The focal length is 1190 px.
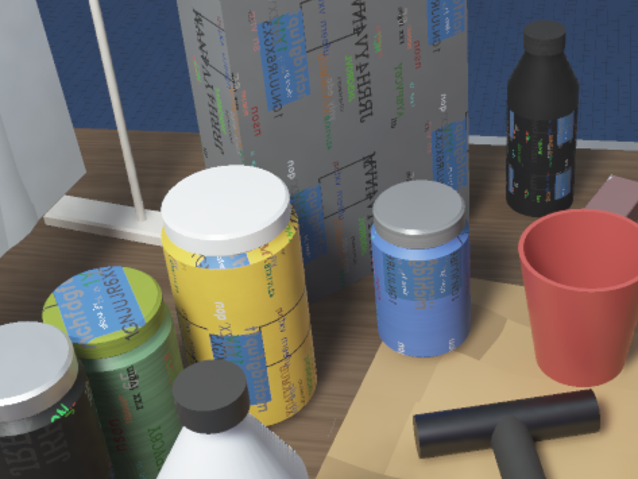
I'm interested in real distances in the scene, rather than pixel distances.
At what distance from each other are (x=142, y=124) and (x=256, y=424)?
93.59 inches

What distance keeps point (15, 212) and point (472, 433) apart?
0.313 m

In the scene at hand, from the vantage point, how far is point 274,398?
28.85 inches

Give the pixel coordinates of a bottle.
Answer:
(541, 124)

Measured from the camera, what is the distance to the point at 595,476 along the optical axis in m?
0.690

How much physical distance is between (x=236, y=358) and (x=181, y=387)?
227 millimetres

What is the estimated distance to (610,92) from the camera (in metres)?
2.763

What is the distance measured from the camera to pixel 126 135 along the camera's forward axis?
34.54 inches

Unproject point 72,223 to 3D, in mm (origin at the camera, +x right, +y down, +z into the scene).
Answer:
(-191, -12, 936)

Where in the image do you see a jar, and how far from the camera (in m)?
(41,455), 0.593 m

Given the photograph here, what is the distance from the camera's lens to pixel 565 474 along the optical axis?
2.278ft

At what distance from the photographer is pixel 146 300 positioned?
2.164 ft

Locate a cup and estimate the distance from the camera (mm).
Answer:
[576,317], 705 mm

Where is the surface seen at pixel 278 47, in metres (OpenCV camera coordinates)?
(-0.024, -0.116, 0.721)

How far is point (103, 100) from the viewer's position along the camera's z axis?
2928mm

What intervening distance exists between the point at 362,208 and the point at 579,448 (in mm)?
228

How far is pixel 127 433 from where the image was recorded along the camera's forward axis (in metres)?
0.675
